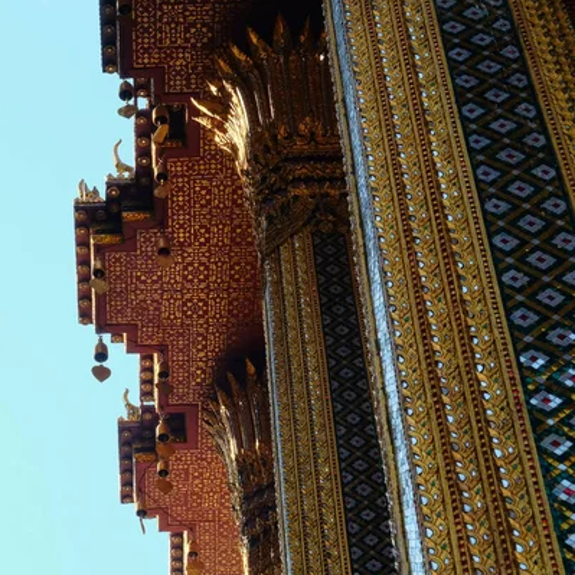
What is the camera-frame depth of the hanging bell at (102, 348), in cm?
1110.2
